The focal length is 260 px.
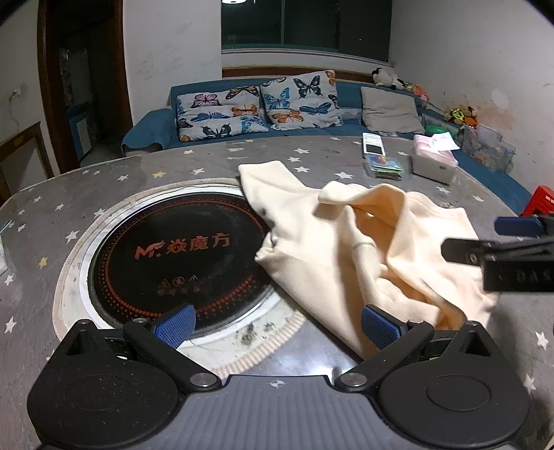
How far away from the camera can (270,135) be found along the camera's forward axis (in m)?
1.591

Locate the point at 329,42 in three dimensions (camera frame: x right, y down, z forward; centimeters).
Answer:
(57.4, -226.8, 221.9)

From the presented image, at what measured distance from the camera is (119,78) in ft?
4.721

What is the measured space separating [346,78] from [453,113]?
107.9 cm

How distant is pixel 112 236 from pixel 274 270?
0.741 feet

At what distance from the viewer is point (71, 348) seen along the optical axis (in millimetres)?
64

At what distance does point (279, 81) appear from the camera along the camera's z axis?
1.672m

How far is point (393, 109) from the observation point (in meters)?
1.904

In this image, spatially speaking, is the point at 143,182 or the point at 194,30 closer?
the point at 143,182

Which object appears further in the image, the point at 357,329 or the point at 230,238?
the point at 230,238

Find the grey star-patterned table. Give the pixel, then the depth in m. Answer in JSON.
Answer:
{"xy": [104, 194], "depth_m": 0.371}

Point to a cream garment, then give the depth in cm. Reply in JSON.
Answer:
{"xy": [364, 242], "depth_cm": 18.7}

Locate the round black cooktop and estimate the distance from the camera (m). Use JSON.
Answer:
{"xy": [173, 260], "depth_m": 0.261}

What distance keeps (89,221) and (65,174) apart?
322mm

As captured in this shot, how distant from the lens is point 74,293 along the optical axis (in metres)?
0.213

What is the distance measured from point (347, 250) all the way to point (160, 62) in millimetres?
2128

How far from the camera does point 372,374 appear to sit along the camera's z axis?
0.201 feet

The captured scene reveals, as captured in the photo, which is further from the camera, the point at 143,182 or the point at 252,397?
the point at 143,182

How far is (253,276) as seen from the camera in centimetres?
24.7

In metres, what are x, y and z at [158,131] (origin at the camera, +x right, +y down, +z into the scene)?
(-0.656, -0.613, 1.206)
